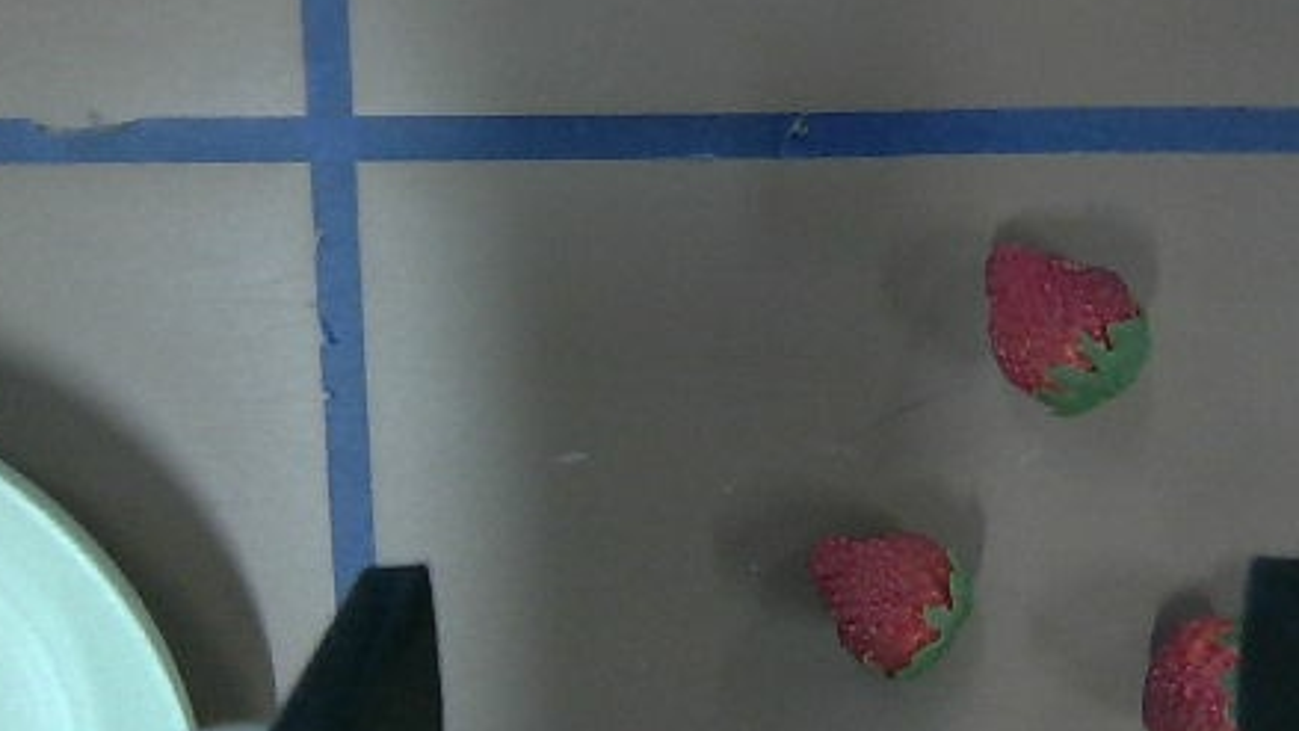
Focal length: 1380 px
I'm wondering whether the strawberry at (1063, 321) is less wide than 10 mm.
A. No B. Yes
A
What's the distance from my viewpoint to the strawberry at (1063, 321)?
A. 280 mm B. 168 mm
A
